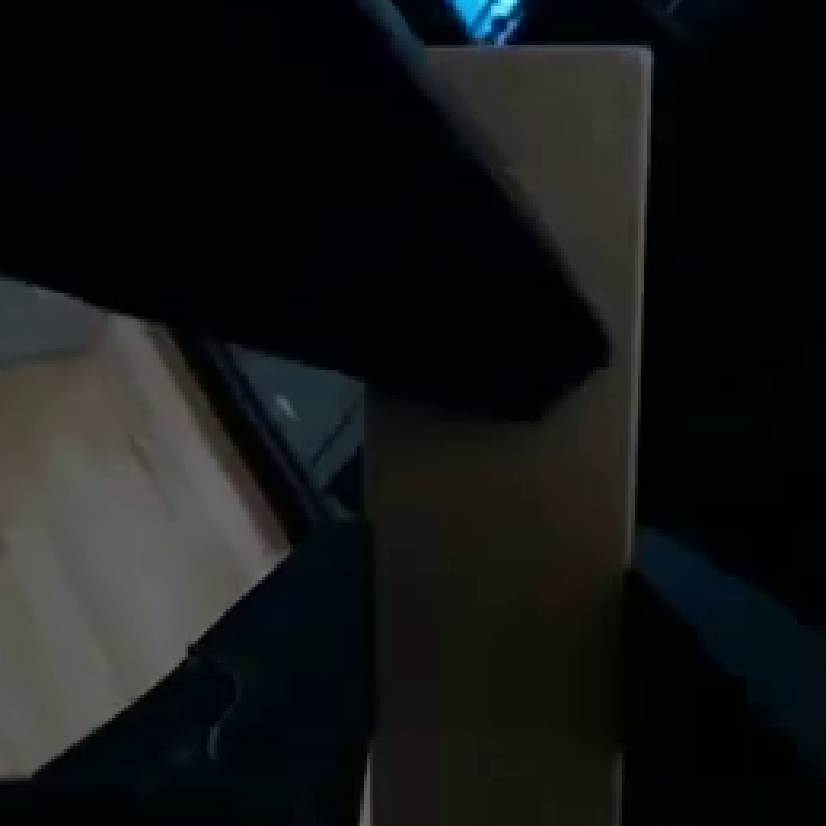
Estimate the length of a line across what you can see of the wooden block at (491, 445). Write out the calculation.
Actual size ~ 2.4 cm
Edge pixels: (369, 441), (637, 450)
Apparent size = sqrt((637 - 369)**2 + (450 - 441)**2) = 268 px
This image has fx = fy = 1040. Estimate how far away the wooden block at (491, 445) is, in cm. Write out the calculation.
Depth = focal length * actual size / apparent size = 1040 * 2.4 / 268 = 9.3 cm
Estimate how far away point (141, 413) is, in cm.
54.8
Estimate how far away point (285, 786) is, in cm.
5.9
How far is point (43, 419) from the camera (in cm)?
50.1
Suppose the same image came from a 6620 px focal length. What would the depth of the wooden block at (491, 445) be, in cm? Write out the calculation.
Depth = focal length * actual size / apparent size = 6620 * 2.4 / 268 = 59.3 cm
